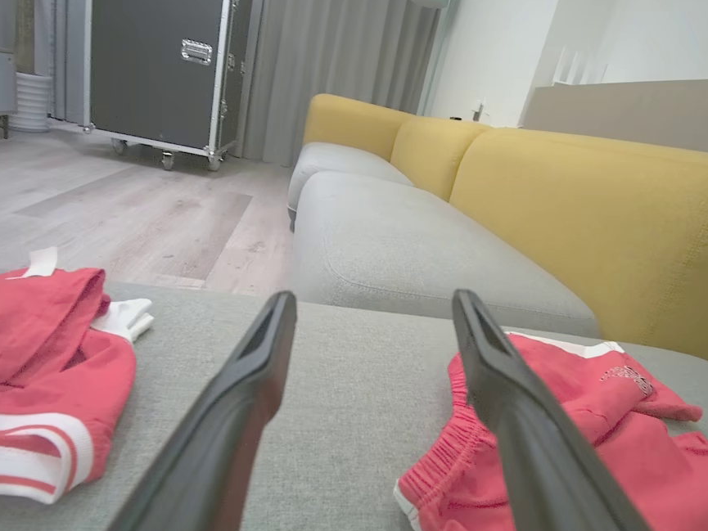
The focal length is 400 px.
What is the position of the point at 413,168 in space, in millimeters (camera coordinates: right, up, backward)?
(334, 541, -2218)

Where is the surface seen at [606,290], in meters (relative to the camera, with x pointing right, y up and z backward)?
(0.523, -0.051, -0.796)

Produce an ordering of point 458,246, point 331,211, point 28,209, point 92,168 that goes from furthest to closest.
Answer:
point 92,168 > point 28,209 > point 331,211 > point 458,246

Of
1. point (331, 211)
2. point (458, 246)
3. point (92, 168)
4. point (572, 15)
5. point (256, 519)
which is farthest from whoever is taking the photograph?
point (92, 168)

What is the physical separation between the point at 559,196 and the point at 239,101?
2.801 m

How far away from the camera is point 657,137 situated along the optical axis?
110.3cm

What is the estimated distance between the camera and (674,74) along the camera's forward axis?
4.495 ft

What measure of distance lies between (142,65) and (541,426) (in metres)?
2.736

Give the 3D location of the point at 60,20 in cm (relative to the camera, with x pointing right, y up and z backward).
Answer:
(-214.5, 179.5, -293.7)

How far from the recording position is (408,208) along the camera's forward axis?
1.130 metres

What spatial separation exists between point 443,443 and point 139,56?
267.2 centimetres

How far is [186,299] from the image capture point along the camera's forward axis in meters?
0.397

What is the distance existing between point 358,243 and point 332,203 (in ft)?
1.079

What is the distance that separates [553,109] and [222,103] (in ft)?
6.112

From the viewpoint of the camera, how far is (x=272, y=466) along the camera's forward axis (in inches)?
9.01

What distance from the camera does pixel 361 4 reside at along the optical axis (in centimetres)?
324.8

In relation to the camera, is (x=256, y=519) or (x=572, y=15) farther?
(x=572, y=15)

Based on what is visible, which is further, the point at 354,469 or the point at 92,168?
the point at 92,168

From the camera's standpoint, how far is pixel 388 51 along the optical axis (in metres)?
3.397

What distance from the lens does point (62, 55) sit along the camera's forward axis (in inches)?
119.01

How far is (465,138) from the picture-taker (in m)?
1.693

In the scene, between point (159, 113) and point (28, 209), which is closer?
point (28, 209)

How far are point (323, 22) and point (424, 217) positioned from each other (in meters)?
2.900
